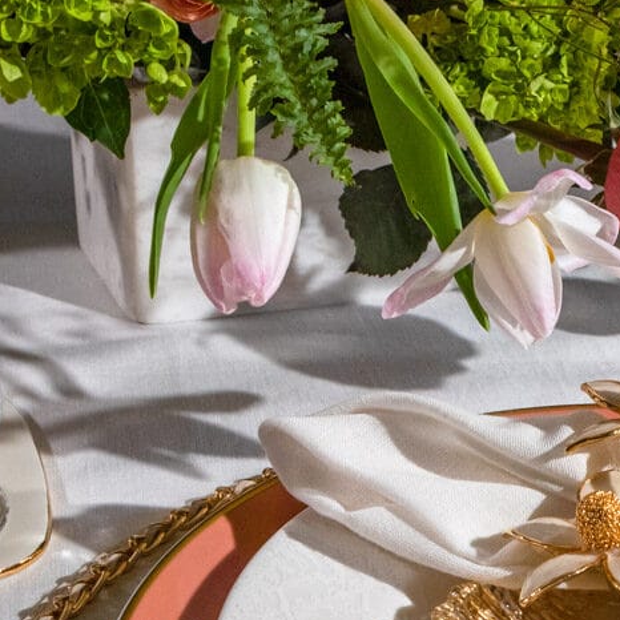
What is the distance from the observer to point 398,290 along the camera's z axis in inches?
24.1

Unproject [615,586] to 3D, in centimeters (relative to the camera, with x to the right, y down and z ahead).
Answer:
(10, 9, 48)

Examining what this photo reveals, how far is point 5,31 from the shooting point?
1.87 feet

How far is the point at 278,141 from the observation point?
31.2 inches

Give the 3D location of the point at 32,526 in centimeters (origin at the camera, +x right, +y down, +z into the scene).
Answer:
(-12, 9, 60)

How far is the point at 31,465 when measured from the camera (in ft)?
2.13

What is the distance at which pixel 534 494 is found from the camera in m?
0.54

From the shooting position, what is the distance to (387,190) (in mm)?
752

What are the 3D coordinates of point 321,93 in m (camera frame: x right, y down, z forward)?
(0.00, -0.09, 0.61)

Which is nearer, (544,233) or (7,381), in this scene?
(544,233)

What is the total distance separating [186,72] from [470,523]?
0.29 m

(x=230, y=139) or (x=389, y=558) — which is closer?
(x=389, y=558)

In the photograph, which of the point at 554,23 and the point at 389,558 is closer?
the point at 389,558

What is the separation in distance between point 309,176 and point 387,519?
0.32m

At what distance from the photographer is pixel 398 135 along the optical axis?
24.9 inches

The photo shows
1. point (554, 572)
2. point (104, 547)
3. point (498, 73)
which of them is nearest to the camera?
point (554, 572)

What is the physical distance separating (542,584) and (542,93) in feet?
1.07

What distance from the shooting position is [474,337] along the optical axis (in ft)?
2.65

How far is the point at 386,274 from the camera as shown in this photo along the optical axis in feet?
2.52

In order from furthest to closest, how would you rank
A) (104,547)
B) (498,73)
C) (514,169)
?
(514,169) > (498,73) > (104,547)

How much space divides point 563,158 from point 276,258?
1.19 ft

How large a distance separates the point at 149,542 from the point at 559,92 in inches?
12.7

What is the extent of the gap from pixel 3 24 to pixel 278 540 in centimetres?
23
